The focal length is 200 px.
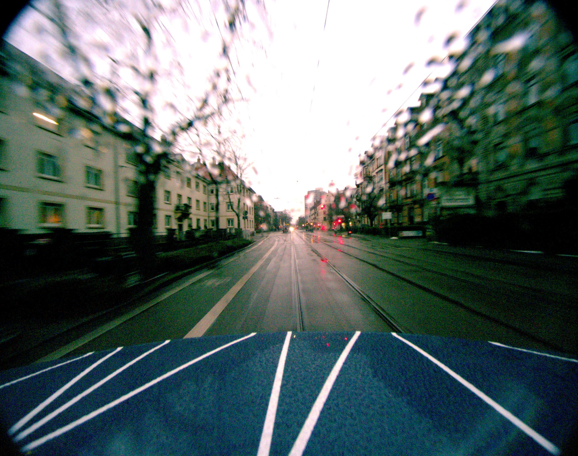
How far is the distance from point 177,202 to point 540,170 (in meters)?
34.1

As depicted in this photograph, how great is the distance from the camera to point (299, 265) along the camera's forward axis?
906cm

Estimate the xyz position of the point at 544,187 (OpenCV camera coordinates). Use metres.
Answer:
(17.28, -2.91, 13.81)

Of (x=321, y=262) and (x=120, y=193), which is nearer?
(x=321, y=262)

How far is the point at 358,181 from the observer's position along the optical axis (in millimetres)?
50051

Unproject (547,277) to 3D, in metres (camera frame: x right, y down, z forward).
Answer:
(8.30, 1.52, 6.54)

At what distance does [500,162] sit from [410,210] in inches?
494

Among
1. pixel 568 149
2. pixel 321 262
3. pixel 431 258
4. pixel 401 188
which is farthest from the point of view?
pixel 401 188

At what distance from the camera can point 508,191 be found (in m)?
16.0

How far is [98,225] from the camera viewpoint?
15737mm

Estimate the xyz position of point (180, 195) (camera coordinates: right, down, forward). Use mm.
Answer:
(-14810, -4701, 27541)

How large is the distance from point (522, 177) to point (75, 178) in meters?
32.1

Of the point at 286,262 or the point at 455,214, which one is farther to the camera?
the point at 455,214

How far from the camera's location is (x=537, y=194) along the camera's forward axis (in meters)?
14.4

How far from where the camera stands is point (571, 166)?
12.4 m

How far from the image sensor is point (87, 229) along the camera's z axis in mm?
14760

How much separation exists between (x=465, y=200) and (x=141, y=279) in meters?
20.5

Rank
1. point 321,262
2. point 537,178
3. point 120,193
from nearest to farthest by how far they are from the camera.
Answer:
point 321,262 < point 537,178 < point 120,193

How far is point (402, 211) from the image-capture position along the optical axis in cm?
3202

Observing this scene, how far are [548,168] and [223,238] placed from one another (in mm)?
28929

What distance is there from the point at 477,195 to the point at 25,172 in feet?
108

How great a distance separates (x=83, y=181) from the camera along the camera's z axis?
14.5 metres

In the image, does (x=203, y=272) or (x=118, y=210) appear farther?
(x=118, y=210)
